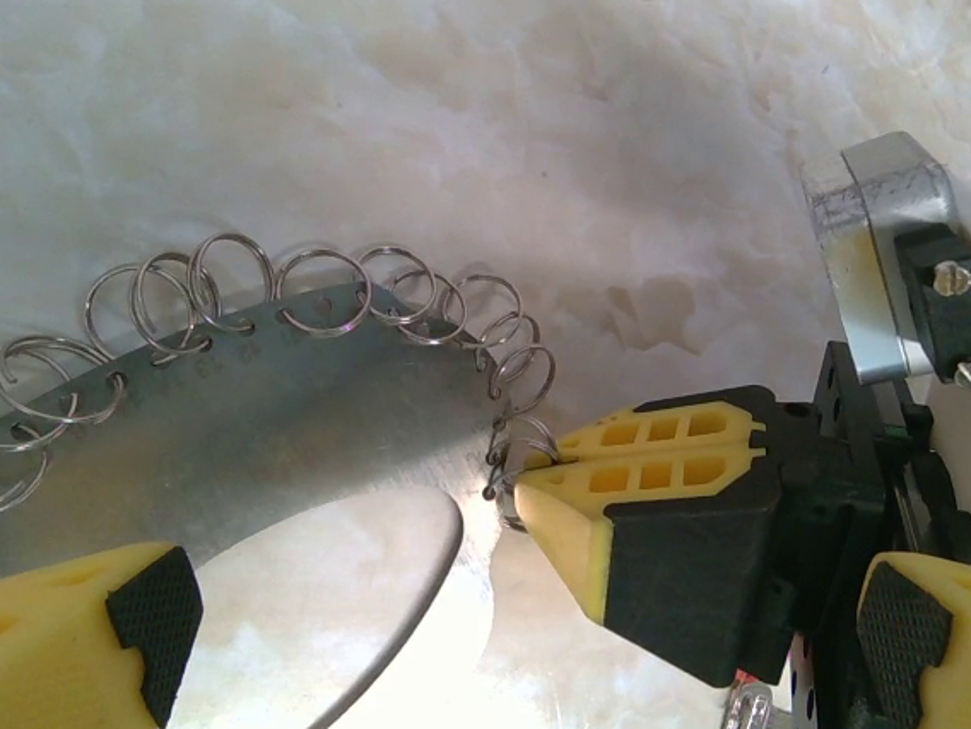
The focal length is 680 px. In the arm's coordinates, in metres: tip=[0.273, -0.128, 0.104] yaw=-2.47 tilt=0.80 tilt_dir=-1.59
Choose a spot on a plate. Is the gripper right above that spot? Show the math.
Plate: pixel (279, 416)
Spot straight below the gripper: (325, 508)
Offset right in the image ~ -0.013 m
Offset up in the image ~ 0.023 m
Image right, in the arm's axes = (cos(yaw), sin(yaw)) = (cos(-2.47), sin(-2.47)) = (-0.783, -0.622)
Image up, in the arm's axes = (-sin(yaw), cos(yaw)) = (0.622, -0.783)
Move = offset right * image right + offset up * image up = -0.013 * (-0.783, -0.622) + 0.023 * (0.622, -0.783) = (0.024, -0.010) m
Goal = tip + move = (0.273, -0.128) + (0.024, -0.010) = (0.297, -0.138) m
Length of the move = sqrt(0.024**2 + (-0.010)**2) = 0.026 m
Lined up (within 0.02 m)? 0.026 >= 0.02, so no
